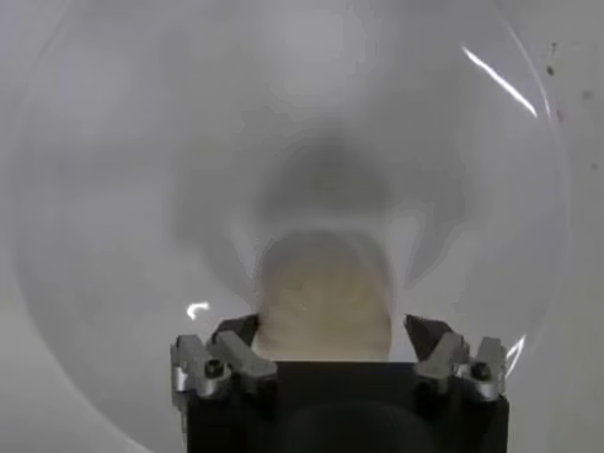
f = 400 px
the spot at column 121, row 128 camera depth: 0.23 meters.
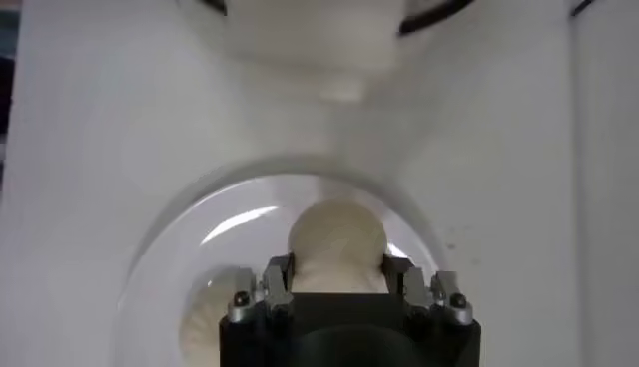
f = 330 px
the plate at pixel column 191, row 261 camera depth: 0.33 meters.
